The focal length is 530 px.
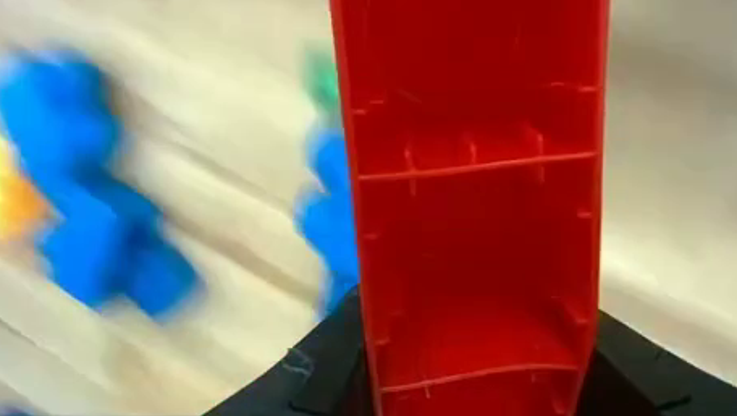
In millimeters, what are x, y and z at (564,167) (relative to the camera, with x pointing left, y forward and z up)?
(-28, 71, 6)

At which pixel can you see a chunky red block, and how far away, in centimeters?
(467, 193), 7.2 centimeters

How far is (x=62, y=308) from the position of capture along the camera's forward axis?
1.222 feet

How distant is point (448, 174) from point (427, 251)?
0.012 meters

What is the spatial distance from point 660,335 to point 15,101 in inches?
14.28

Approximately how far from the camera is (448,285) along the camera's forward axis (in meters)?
0.077

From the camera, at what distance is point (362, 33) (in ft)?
0.229

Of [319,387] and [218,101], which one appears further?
[218,101]

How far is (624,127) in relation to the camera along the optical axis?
0.719 feet

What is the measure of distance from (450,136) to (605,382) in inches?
1.59

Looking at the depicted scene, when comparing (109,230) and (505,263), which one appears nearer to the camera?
(505,263)

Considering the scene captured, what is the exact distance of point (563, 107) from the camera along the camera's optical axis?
70mm

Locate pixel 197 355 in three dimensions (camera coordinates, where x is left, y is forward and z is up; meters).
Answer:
(0.104, 0.331, -0.091)

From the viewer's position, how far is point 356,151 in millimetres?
73

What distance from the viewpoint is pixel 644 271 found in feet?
0.730

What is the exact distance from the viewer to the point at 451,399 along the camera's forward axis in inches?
3.13
